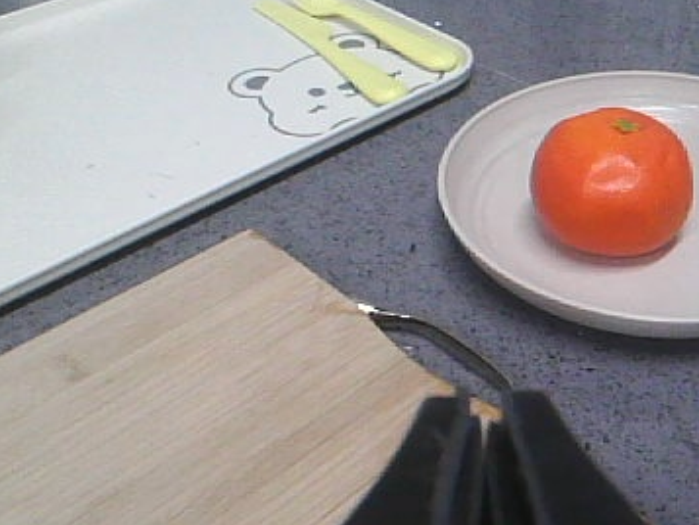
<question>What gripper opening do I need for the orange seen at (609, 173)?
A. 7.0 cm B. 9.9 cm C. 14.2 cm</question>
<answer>A</answer>
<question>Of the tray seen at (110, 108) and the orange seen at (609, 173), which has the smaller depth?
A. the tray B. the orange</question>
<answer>B</answer>
